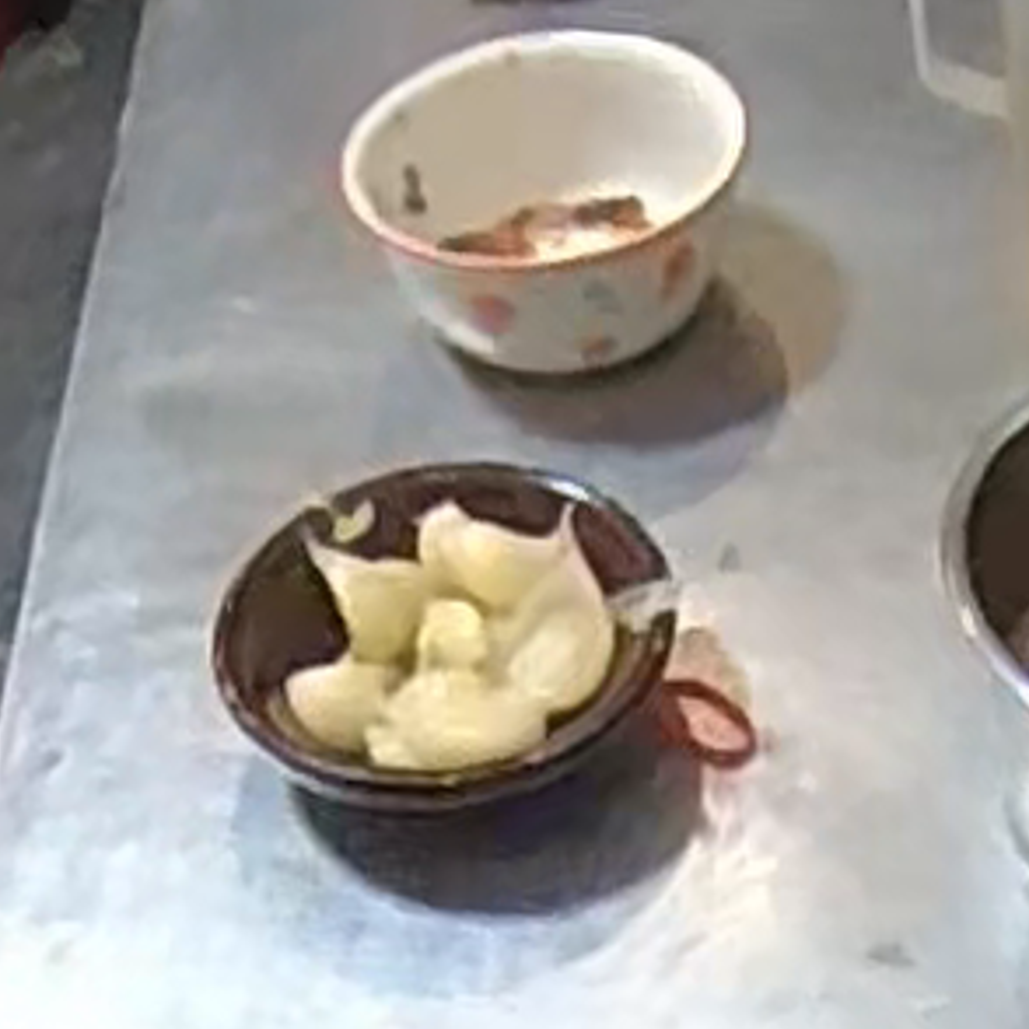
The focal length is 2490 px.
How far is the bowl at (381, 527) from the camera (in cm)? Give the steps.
Endpoints: (212, 640), (672, 640)
Physical span ≈ 12.6 cm
Apparent span = 672 − 212 = 460 px
Distance from the camera = focal length × physical span / apparent span = 2490 × 12.6 / 460 = 68.2 cm
